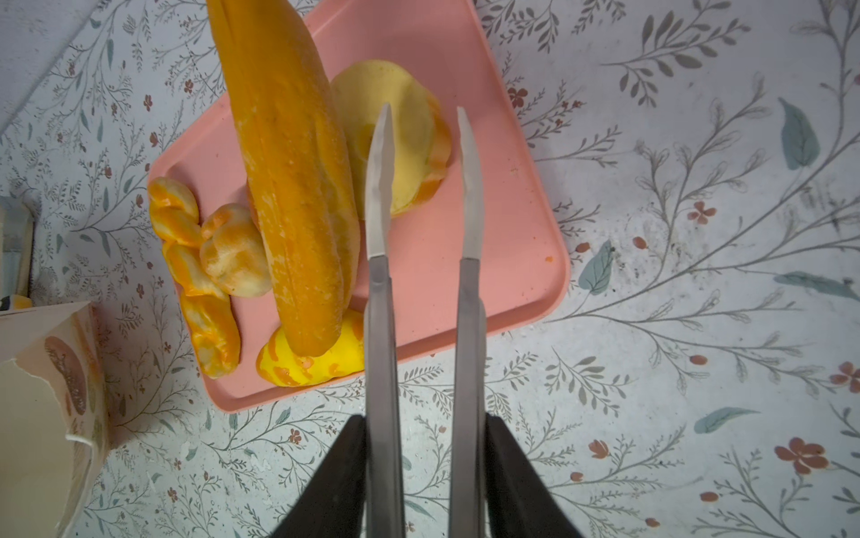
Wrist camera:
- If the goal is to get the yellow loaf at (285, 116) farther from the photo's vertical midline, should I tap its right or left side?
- right
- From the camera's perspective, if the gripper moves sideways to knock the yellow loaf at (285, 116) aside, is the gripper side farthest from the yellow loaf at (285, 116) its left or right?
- right
